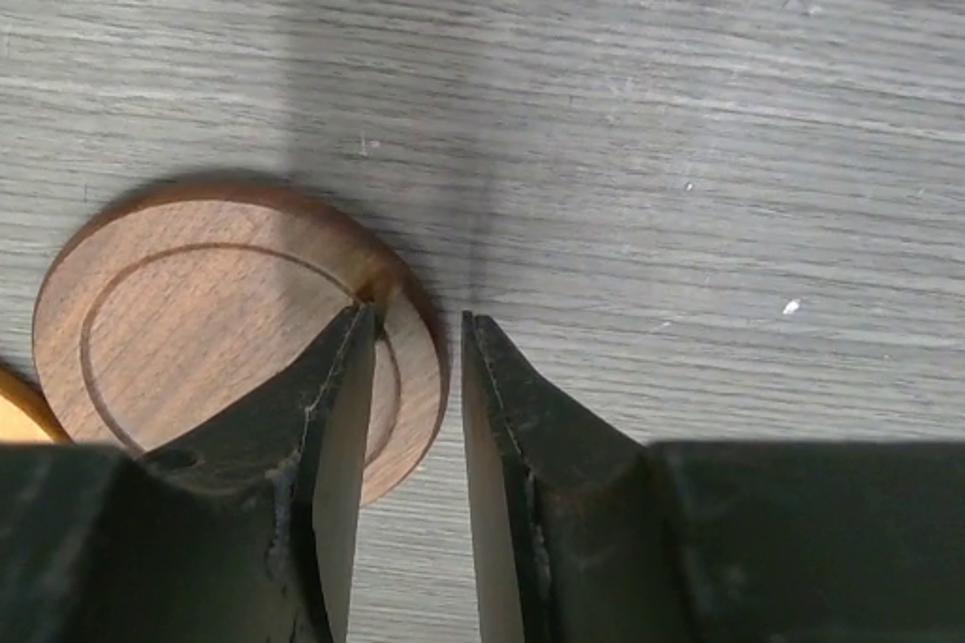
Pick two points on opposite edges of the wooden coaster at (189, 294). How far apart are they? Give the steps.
Physical size: about 8.5 cm
Edges: (43, 285), (445, 373)
Size in the image = sqrt((445 - 43)^2 + (373 - 285)^2) = 412 px
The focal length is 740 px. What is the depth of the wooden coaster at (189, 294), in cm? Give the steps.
Depth = focal length * physical size / size in the image = 740 * 8.5 / 412 = 15.3 cm
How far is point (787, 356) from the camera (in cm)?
15.8
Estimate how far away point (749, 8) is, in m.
0.125
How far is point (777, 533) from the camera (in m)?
0.032
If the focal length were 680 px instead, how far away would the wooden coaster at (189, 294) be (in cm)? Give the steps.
Depth = focal length * physical size / size in the image = 680 * 8.5 / 412 = 14.0 cm
